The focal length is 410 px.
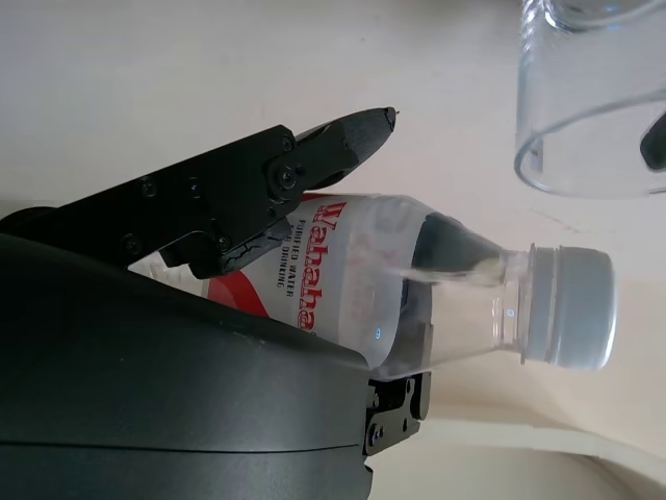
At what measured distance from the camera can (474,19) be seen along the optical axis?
0.643ft

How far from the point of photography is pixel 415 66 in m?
0.22

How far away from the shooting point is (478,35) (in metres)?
0.20

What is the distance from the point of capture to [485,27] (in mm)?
200

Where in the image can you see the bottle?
[416,293]

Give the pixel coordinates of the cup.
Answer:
[593,99]

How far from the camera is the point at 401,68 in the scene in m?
0.22
